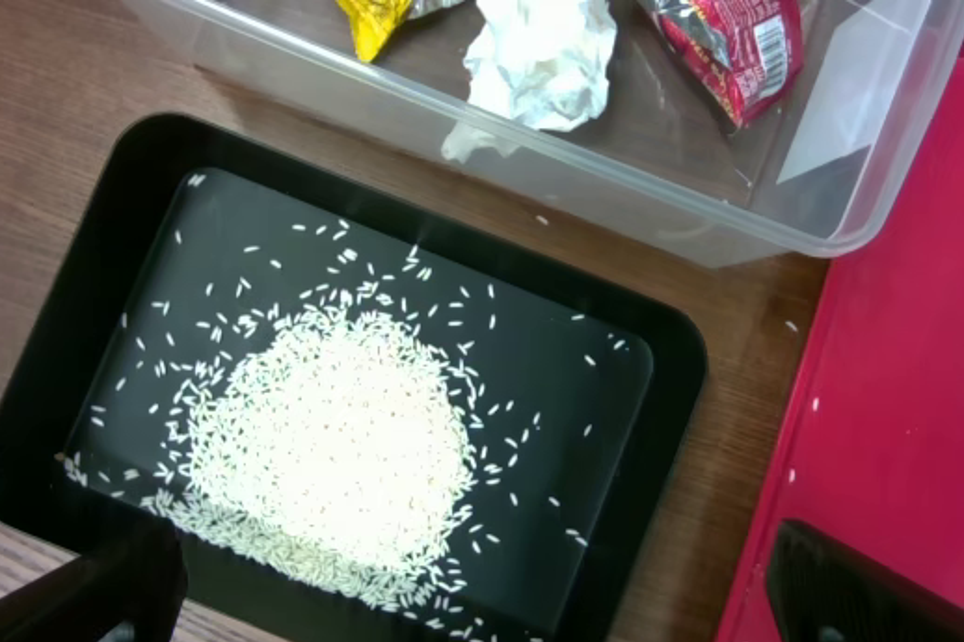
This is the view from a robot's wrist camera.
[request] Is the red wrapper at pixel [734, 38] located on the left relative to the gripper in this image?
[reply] no
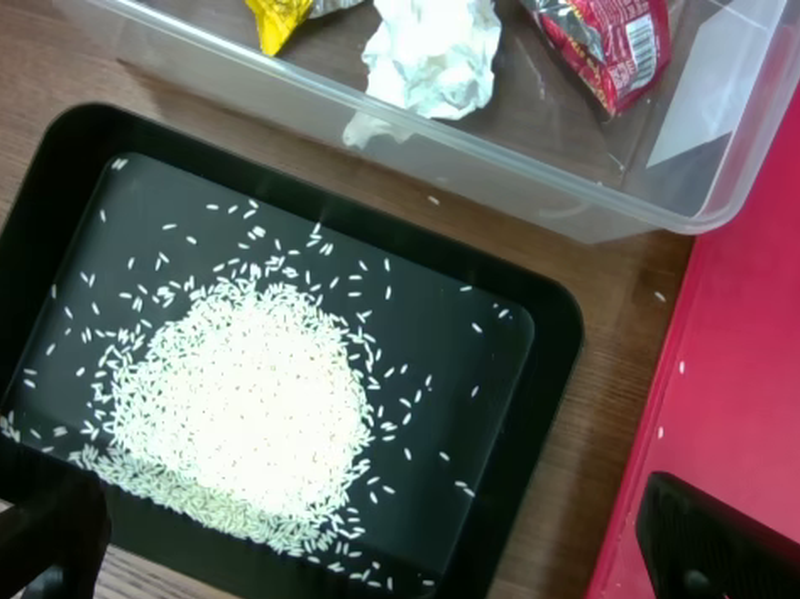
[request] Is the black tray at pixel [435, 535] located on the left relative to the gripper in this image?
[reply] no
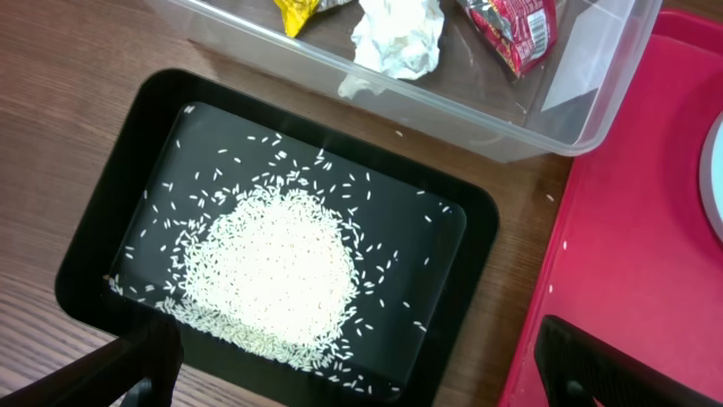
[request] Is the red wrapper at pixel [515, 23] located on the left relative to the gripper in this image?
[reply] no
